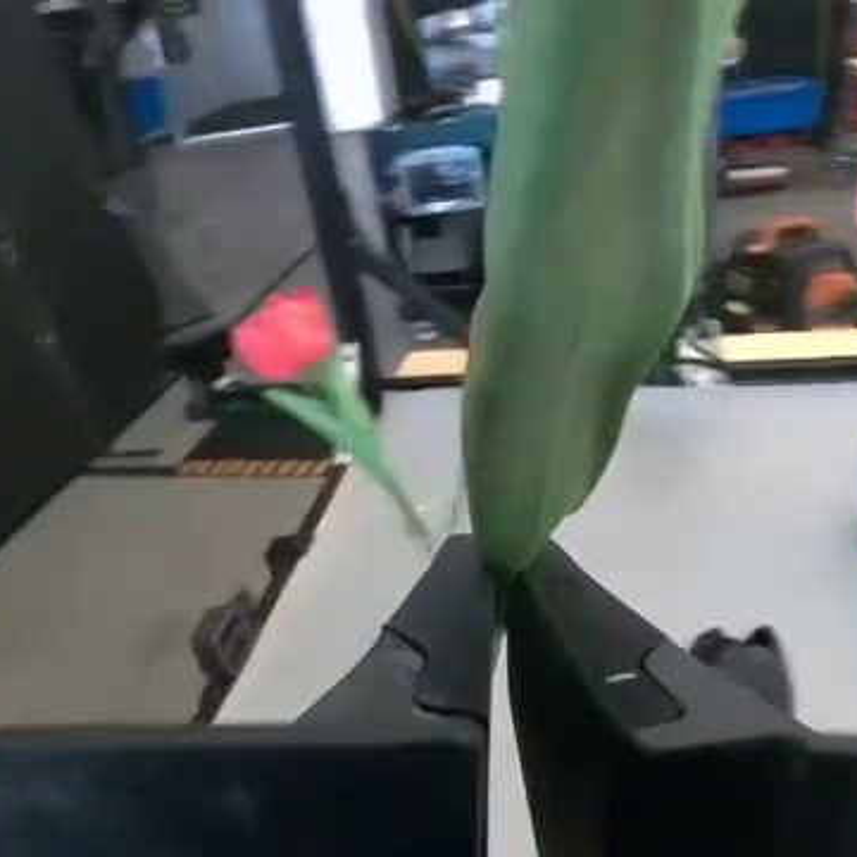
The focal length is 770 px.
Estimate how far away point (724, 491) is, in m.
0.758
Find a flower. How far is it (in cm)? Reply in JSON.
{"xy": [284, 341], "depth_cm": 48.2}
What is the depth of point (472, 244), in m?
3.033
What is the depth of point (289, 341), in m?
0.480
